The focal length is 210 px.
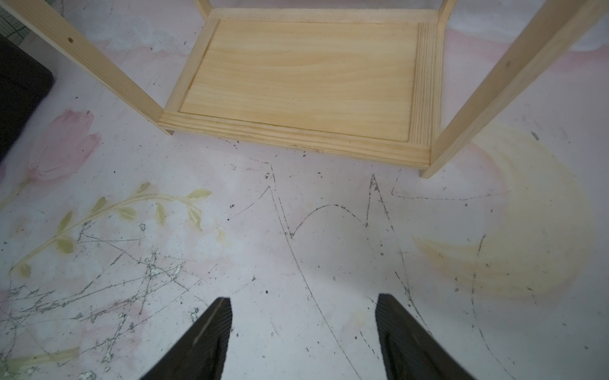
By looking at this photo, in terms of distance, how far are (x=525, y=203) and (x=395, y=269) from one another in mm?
126

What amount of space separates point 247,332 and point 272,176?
138 millimetres

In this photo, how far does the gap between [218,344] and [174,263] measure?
0.17 meters

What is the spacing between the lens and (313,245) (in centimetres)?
20.2

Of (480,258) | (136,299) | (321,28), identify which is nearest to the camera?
(480,258)

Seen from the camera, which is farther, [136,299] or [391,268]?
[136,299]

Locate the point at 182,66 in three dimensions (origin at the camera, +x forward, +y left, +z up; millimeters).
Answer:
(307, 171, 161)

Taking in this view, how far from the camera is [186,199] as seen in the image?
0.24m

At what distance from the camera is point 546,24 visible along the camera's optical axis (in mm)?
84

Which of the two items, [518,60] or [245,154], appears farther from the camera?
[245,154]

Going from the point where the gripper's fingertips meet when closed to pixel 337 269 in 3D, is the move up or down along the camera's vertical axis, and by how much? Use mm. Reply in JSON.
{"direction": "down", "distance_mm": 20}

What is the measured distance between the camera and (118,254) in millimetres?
230

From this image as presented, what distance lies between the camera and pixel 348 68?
235 millimetres

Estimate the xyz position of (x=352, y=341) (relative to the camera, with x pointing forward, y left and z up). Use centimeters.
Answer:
(17.4, -4.2, -11.8)

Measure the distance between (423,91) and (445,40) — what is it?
10.0 cm

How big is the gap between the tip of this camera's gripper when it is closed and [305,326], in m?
0.11

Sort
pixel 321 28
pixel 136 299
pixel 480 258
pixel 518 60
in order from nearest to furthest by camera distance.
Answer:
pixel 518 60
pixel 480 258
pixel 136 299
pixel 321 28

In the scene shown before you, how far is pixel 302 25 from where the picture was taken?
0.27 meters

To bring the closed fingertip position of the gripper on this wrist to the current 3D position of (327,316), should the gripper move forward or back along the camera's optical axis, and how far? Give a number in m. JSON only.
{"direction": "forward", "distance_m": 0.087}

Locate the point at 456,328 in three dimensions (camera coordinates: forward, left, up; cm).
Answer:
(16.6, -12.1, -10.4)

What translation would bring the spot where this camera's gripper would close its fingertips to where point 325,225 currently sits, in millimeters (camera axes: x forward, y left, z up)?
(111, -23, 15)

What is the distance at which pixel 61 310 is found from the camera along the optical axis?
8.63 inches

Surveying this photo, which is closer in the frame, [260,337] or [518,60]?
[518,60]

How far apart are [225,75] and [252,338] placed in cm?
26.4

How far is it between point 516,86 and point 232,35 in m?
0.30

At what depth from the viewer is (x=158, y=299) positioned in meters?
0.21

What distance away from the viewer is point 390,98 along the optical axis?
0.702 ft
